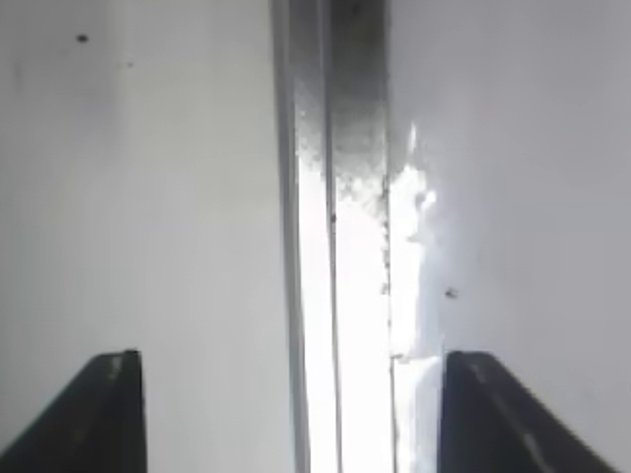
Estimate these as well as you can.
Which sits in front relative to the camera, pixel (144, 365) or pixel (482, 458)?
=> pixel (482, 458)
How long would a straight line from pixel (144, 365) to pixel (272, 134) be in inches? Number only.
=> 2.1
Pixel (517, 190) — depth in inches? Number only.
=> 6.9
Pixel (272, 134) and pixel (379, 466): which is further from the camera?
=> pixel (379, 466)
